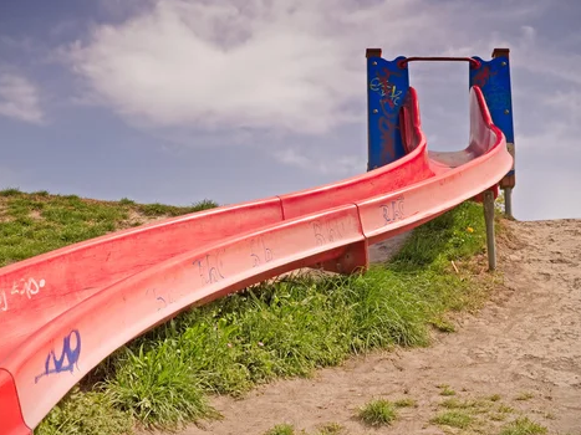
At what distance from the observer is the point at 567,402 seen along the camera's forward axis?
4800mm

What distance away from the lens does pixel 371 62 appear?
10556mm

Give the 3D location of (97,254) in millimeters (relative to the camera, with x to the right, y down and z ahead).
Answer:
(-1470, 280, 5495)

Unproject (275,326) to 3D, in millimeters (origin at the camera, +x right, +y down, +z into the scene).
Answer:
(-109, 793, 5261)

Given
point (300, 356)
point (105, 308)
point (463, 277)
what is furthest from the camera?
point (463, 277)

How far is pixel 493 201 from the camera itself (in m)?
7.91

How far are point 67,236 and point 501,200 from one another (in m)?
6.22

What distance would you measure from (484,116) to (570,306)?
340 cm

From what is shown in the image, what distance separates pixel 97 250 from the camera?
18.0ft

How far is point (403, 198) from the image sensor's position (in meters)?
6.58

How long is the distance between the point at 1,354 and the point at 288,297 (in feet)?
7.08

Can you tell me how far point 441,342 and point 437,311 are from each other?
2.02 feet

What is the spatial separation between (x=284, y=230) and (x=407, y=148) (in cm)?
490

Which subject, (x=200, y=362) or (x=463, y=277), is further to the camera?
(x=463, y=277)

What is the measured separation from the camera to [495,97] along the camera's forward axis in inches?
419

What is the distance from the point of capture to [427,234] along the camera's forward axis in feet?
27.8

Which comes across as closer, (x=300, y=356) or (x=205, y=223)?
(x=300, y=356)

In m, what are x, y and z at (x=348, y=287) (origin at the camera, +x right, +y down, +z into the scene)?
(0.49, 0.58, 6.00)

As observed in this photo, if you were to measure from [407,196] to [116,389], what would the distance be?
11.1ft

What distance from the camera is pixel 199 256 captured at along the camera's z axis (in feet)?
16.5

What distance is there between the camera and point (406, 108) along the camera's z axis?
34.0 ft

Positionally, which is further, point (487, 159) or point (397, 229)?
point (487, 159)

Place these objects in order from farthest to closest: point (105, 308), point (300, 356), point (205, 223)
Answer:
1. point (205, 223)
2. point (300, 356)
3. point (105, 308)
